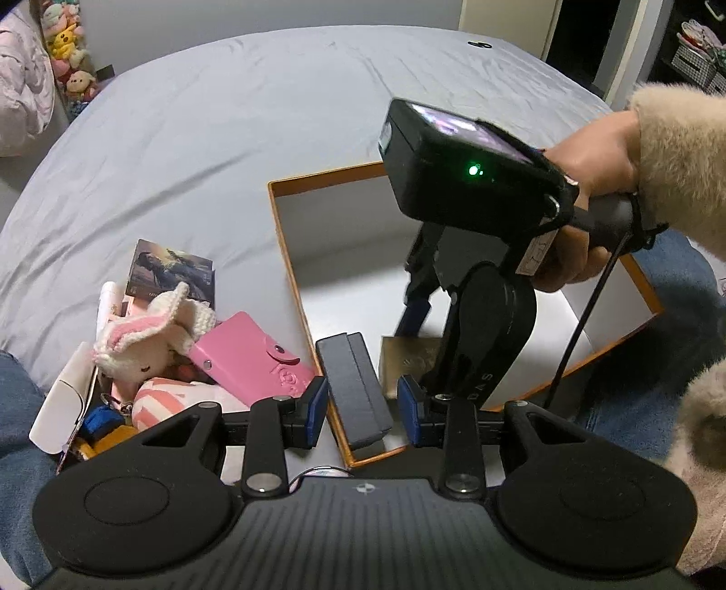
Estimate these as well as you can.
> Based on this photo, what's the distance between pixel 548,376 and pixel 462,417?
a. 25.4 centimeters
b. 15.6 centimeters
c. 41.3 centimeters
a
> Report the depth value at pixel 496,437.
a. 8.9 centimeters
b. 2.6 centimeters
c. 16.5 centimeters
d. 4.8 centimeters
a
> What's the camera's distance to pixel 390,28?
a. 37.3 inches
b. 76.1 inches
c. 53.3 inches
a
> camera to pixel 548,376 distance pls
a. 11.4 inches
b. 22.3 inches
a
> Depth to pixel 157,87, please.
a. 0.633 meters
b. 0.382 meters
a
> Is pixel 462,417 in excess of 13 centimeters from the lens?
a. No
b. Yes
a
